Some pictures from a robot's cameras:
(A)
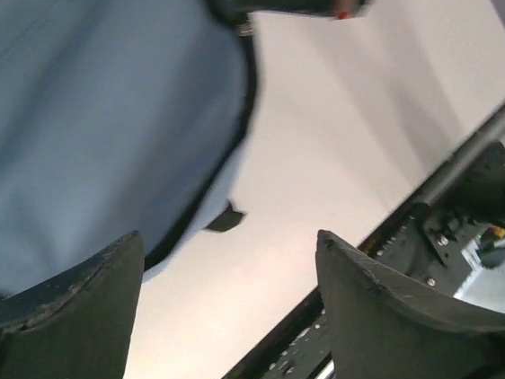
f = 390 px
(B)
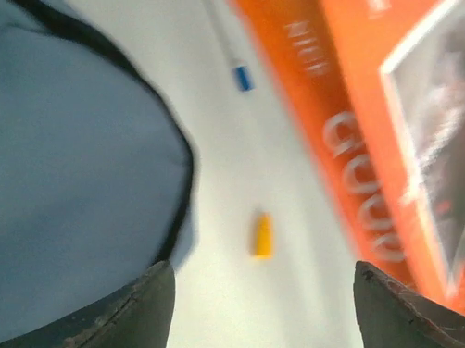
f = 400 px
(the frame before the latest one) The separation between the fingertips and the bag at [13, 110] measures 0.181 m.
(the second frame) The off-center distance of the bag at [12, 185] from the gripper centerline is 0.187 m to the left.
